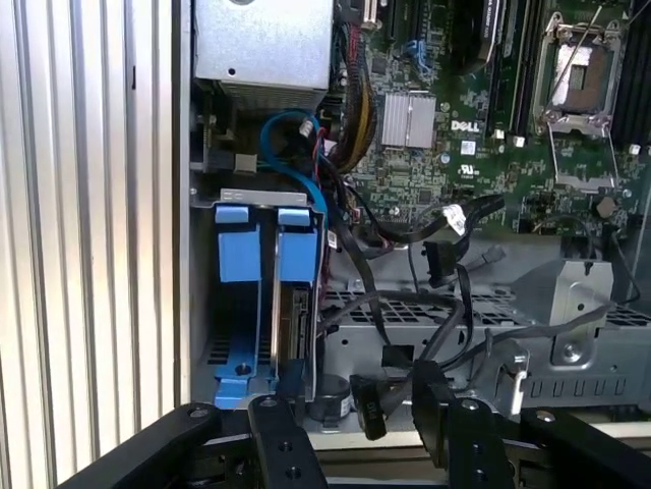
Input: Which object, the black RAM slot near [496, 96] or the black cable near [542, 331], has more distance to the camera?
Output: the black RAM slot
